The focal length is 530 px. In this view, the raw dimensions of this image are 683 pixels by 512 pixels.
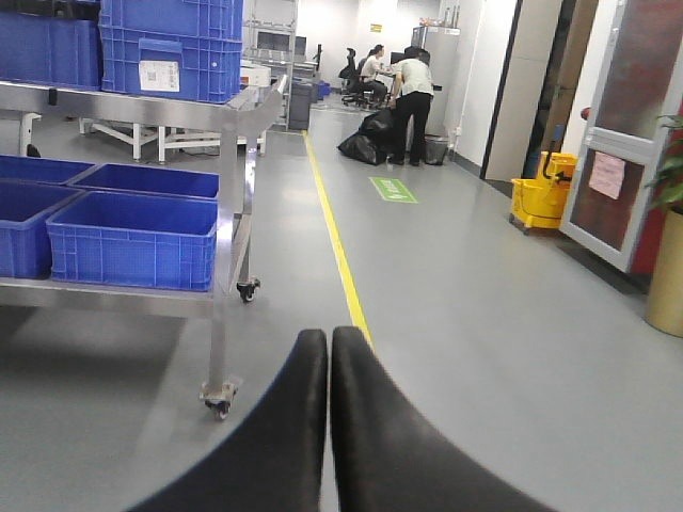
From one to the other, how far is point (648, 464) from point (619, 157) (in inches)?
71.37

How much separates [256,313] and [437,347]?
72.9cm

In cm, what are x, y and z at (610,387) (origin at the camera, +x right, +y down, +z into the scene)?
(101.4, 56.3, 193.9)

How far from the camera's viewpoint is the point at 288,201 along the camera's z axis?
372.0cm

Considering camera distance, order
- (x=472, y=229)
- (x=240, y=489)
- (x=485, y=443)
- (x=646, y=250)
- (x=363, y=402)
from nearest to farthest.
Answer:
1. (x=240, y=489)
2. (x=363, y=402)
3. (x=485, y=443)
4. (x=646, y=250)
5. (x=472, y=229)

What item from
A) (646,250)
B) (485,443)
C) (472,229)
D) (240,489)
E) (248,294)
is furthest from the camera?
(472,229)

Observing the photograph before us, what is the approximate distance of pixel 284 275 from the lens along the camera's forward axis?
2.511 metres

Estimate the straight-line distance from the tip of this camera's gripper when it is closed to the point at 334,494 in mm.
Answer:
1307

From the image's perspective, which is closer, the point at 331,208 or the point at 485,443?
the point at 485,443

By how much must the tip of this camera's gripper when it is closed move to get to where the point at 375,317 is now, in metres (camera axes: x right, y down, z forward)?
(0.183, 0.326, 2.109)

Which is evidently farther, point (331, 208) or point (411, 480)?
point (331, 208)

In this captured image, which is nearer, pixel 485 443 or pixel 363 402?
pixel 363 402

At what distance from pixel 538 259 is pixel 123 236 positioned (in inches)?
100.39

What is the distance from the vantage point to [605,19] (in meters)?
3.433

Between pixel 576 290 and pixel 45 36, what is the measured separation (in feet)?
8.546

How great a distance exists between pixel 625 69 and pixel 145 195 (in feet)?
8.587

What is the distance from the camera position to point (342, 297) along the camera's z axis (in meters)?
2.373

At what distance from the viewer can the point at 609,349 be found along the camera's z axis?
7.303 ft

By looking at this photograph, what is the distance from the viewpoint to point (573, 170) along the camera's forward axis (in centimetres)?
337.3

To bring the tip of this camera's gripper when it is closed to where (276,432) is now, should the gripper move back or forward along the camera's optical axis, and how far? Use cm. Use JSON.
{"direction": "back", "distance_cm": 4.6}

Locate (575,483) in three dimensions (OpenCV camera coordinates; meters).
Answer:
(0.665, 0.685, 1.456)

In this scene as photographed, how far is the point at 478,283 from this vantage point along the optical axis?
2.736 m

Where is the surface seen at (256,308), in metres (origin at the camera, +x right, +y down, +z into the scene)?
(-0.309, 0.312, 2.170)

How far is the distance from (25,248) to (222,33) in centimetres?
72.3

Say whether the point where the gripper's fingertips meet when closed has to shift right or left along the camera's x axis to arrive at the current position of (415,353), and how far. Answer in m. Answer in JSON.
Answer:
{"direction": "right", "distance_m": 0.317}

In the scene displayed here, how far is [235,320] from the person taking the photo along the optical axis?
205.6cm

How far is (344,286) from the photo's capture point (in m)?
2.488
